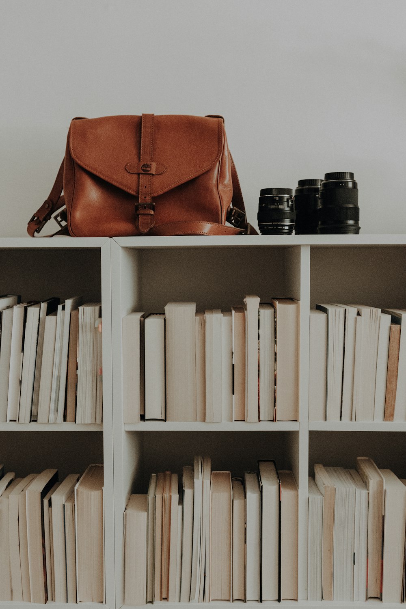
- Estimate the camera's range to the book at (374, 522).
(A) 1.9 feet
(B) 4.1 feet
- B
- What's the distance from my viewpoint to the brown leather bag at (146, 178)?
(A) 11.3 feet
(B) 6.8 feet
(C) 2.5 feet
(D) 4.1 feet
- D
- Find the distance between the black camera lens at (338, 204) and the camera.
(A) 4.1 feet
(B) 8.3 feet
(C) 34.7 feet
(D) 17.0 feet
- A
